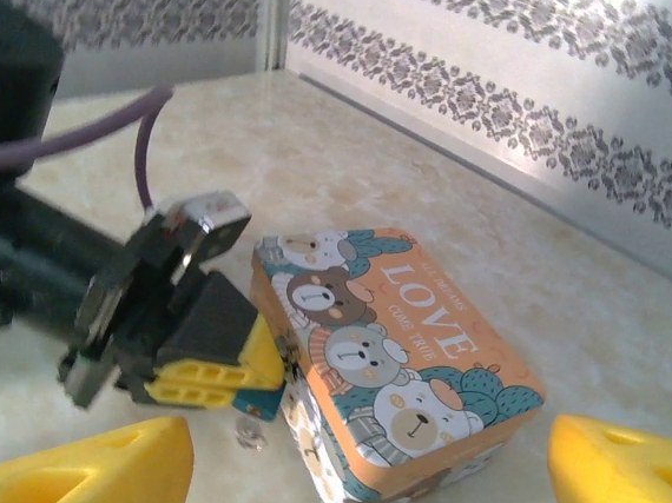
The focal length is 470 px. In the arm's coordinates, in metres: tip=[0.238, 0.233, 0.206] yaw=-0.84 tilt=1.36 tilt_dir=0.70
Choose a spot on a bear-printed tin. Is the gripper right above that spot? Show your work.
Bear-printed tin: pixel (406, 394)
Spot straight below the gripper: below the picture
Error right in the picture ≈ 0.040 m
Error up in the picture ≈ 0.104 m
Picture right, in the arm's axes = (cos(yaw), sin(yaw)) = (cos(-0.84), sin(-0.84)) = (0.667, -0.745)
Picture up, in the arm's axes = (-sin(yaw), cos(yaw)) = (0.745, 0.667)
Move = error right × picture right + error up × picture up = 0.040 × (0.667, -0.745) + 0.104 × (0.745, 0.667) = (0.104, 0.040) m
Target = tip + move = (0.238, 0.233) + (0.104, 0.040) = (0.342, 0.273) m
Length of the move = √(0.104² + 0.040²) = 0.111 m
Lined up (within 0.02 m)? 0.111 ≥ 0.02, so no
